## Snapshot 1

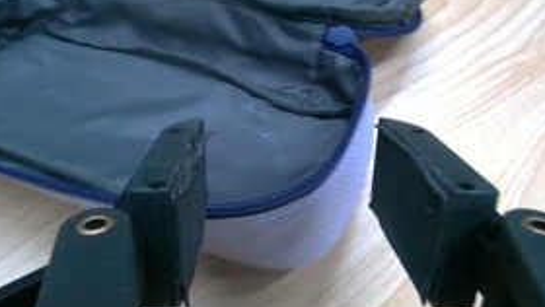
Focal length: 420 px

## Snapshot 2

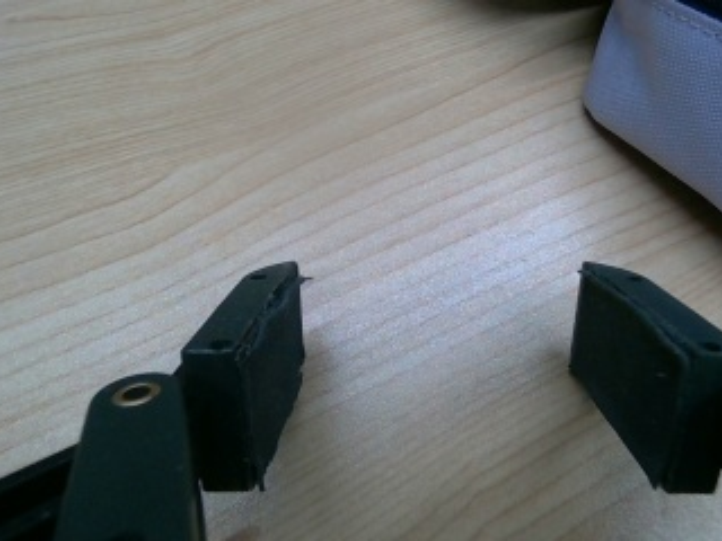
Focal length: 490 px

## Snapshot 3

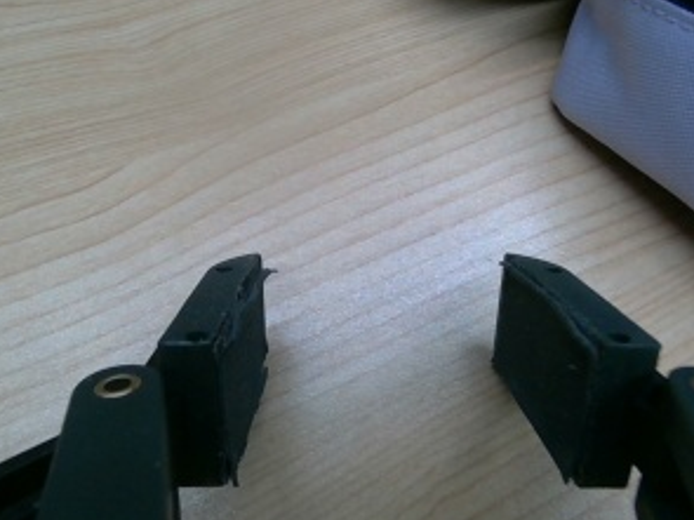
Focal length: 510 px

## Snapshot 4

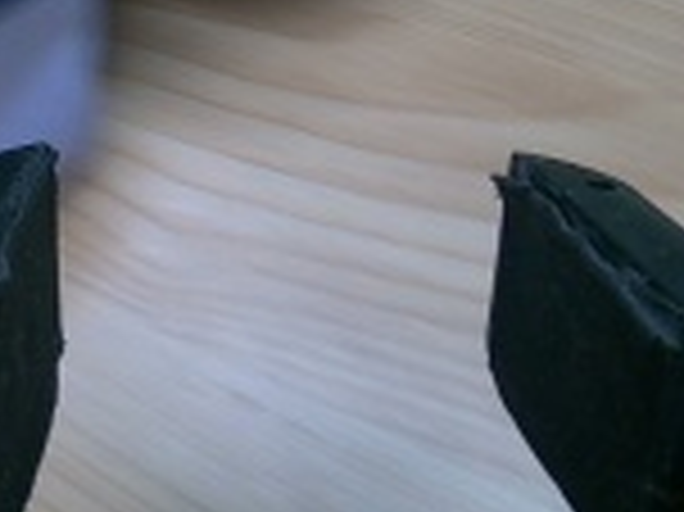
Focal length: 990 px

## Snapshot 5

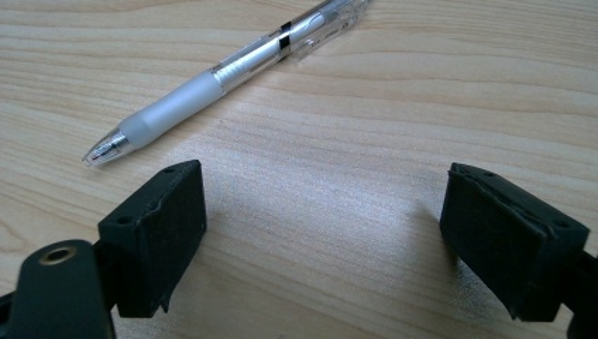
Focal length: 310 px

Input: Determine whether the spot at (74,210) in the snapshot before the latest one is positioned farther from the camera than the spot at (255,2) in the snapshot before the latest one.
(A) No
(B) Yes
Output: (A) No
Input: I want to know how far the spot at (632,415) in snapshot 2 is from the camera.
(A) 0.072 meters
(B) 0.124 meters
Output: (A) 0.072 meters
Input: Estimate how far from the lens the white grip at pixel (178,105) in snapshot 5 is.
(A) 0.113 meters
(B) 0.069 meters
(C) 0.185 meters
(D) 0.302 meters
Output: (A) 0.113 meters
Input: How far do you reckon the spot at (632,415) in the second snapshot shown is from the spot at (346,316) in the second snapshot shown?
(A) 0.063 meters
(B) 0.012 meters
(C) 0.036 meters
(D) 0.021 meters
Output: (A) 0.063 meters
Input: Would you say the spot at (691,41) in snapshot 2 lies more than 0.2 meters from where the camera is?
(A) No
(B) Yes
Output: (A) No
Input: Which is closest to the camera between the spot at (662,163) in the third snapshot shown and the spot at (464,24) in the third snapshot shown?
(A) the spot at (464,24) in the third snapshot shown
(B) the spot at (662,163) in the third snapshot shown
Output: (B) the spot at (662,163) in the third snapshot shown
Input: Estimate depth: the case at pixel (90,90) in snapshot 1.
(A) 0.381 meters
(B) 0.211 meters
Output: (B) 0.211 meters
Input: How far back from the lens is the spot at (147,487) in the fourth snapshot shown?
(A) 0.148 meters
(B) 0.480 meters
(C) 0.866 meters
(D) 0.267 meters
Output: (A) 0.148 meters
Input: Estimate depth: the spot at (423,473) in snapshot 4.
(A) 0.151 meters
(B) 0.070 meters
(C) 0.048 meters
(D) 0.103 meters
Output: (A) 0.151 meters
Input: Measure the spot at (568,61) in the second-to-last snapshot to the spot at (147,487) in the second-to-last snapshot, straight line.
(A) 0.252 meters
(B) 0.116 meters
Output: (B) 0.116 meters
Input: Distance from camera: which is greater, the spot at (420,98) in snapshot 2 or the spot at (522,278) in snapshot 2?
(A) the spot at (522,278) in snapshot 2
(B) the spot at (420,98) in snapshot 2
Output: (B) the spot at (420,98) in snapshot 2
